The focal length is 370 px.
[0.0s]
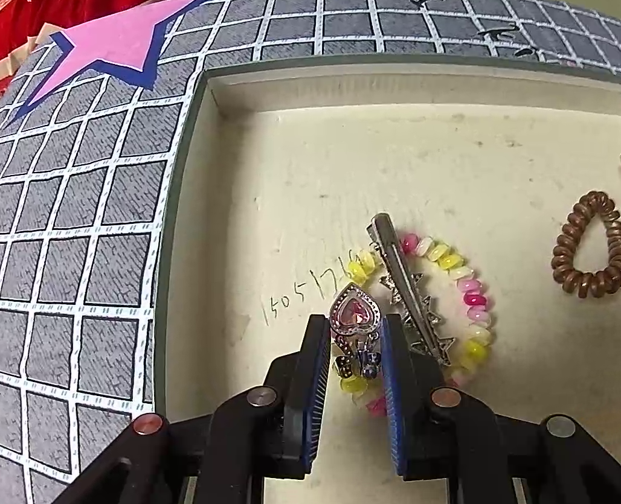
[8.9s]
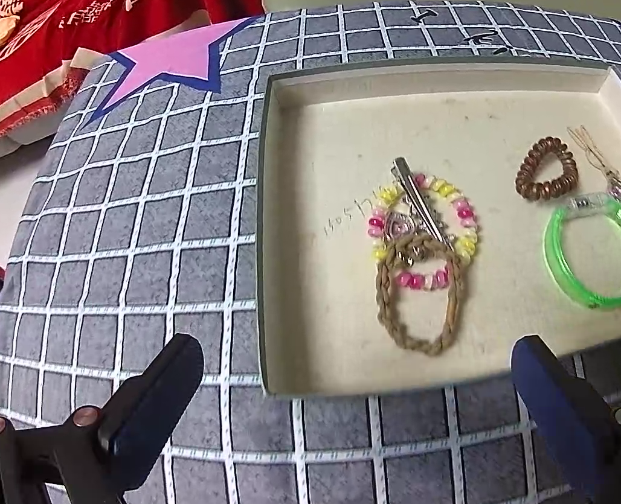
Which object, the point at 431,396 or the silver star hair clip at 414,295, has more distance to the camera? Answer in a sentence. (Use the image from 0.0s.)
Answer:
The silver star hair clip at 414,295 is the farther one.
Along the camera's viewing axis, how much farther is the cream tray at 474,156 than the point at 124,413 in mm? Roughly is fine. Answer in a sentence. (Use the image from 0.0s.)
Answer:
Depth difference is 30mm.
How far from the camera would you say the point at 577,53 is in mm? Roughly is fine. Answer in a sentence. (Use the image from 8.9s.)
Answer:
The point at 577,53 sits about 263mm away.
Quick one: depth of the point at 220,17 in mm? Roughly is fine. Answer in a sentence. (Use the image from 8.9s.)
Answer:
The depth is 643mm.
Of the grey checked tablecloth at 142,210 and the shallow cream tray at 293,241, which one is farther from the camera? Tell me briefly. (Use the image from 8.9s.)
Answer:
Probably the grey checked tablecloth.
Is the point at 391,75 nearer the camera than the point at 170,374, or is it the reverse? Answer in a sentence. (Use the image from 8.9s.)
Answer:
The point at 170,374 is the nearer one.
